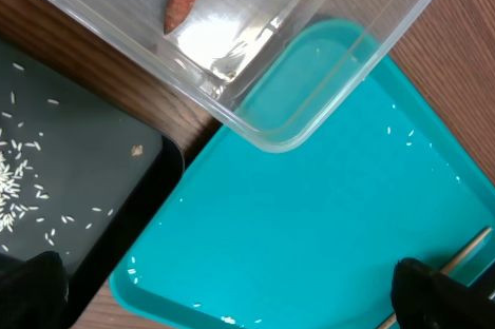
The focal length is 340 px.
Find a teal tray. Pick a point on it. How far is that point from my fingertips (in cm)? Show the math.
Where the fingertips would meet: at (226, 271), depth ≈ 9.5 cm
Teal tray: at (279, 234), depth ≈ 33.1 cm
Ahead = object depth - fingertip depth = 33.1 - 9.5 = 23.6 cm
Right of the fingertips ≈ 4.8 cm
Down from the fingertips ≈ 4.8 cm
Distance = sqrt(ahead^2 + right^2 + down^2) = sqrt(23.6^2 + 4.8^2 + 4.8^2) = 24.6 cm
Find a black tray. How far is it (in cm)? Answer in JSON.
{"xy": [94, 175], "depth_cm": 25.5}
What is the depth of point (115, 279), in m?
0.284
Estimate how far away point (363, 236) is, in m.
0.366
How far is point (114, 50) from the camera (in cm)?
22.9
